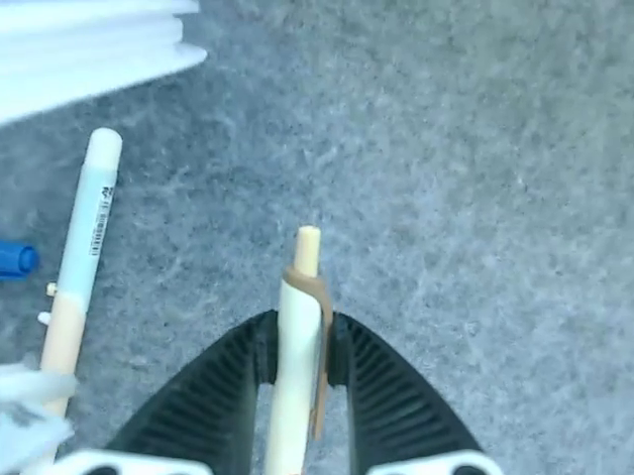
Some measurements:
Input: Along the viewing direction, how far away is the white pen located at column 83, row 250, in cm? Number only.
Output: 17.8
Input: The spot at pixel column 424, row 426 vs the spot at pixel column 429, row 17: is the first one nearer the camera? (yes/no)
Output: yes
Input: Determine the distance from the white pen located at column 83, row 250 to the spot at pixel column 43, row 281. I need it in cm. Number only.
Output: 2.5
Input: Compute the depth of the spot at pixel column 549, row 191 in camera coordinates. I need it in cm. Number only.
Output: 18.5
